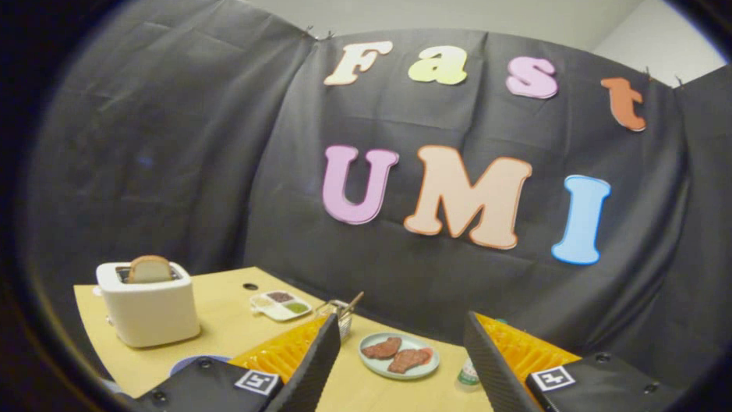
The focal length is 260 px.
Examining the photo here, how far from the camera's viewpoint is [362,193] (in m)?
0.906

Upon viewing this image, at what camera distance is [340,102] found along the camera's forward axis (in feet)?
3.275

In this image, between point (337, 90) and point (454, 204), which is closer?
point (454, 204)

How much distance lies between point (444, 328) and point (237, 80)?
1412 mm

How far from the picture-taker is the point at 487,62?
735mm

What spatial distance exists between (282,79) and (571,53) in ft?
4.372

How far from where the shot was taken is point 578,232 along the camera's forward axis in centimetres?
57.5

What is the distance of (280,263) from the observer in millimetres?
1036

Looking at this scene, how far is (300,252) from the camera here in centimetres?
101.3

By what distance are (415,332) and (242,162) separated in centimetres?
106.0

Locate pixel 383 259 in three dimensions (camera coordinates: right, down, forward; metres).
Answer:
(0.058, 0.208, 0.853)

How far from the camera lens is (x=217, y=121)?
0.895 metres

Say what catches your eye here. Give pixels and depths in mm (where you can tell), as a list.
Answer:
- small bottle (468, 374): 379 mm
- white toaster (148, 306)
- small divided tray (280, 306): 697 mm
- pale green plate (399, 356): 513 mm
- wire basket (345, 325)

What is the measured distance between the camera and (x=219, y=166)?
0.956 meters

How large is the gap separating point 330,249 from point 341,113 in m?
0.621

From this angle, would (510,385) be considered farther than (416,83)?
No

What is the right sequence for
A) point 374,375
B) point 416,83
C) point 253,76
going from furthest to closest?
point 253,76 → point 416,83 → point 374,375

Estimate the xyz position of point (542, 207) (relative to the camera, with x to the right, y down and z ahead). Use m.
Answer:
(0.527, 0.000, 0.636)
